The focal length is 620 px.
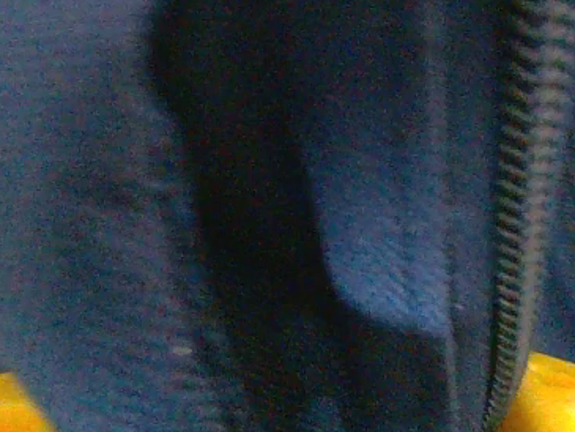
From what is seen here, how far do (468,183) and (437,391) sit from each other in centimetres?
2.1

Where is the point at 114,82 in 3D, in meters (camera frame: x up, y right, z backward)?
(0.011, -0.014, -0.050)

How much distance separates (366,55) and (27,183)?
3.0 centimetres

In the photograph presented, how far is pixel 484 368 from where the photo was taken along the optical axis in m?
0.065

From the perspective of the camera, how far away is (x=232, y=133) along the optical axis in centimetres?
5.6

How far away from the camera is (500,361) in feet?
0.211

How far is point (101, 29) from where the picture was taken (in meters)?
0.049

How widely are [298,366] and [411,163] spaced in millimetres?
25

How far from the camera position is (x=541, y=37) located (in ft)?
0.162

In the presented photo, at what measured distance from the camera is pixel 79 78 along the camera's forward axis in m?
0.050

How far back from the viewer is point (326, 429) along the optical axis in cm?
6.7

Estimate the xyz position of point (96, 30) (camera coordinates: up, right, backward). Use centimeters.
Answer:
(1.5, -1.5, -4.9)

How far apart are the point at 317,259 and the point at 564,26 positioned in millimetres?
31

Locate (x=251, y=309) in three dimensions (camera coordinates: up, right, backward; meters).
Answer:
(-0.009, -0.004, -0.063)

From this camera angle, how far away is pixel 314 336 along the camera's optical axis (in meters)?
0.065

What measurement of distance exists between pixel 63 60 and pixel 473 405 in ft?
0.174

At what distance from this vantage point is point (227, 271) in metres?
0.061
